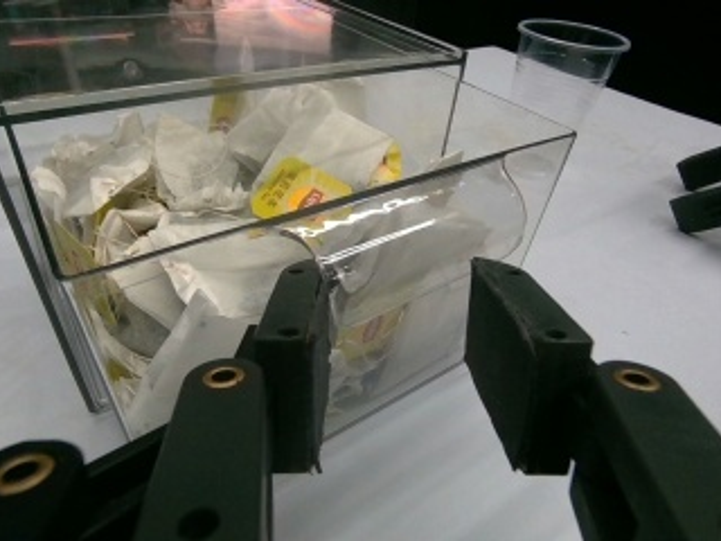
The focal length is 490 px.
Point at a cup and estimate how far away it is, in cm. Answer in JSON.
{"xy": [564, 68], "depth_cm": 30.8}
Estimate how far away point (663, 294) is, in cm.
26.3
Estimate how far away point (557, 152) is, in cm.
14.8
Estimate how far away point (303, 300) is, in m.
0.084
